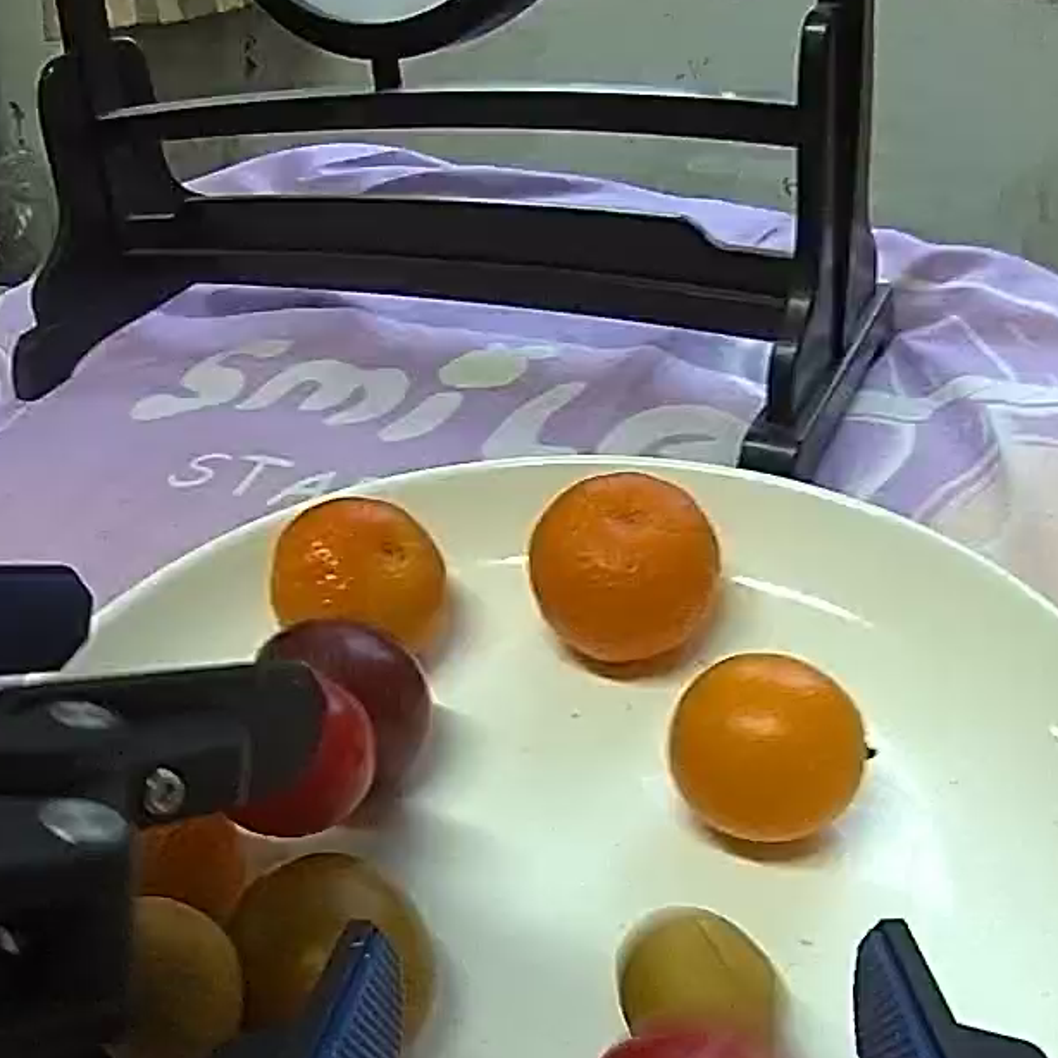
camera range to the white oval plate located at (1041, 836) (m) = 0.209
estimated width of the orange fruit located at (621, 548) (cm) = 4.5
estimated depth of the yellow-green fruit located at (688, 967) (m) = 0.173
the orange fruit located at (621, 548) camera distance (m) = 0.241
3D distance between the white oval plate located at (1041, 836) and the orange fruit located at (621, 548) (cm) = 11.3
